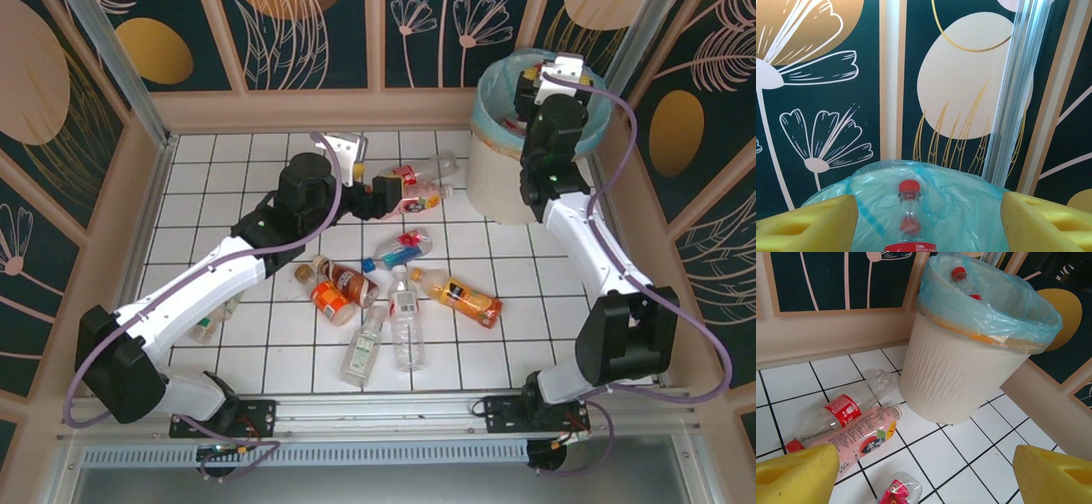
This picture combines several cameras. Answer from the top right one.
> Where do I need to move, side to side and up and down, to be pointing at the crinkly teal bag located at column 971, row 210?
6.3cm to the right, 15.4cm down
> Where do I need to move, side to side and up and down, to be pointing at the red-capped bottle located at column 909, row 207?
2.1cm to the left, 13.9cm down
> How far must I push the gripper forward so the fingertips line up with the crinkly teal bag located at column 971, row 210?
About 13.5cm
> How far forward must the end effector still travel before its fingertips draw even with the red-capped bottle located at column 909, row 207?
About 12.6cm
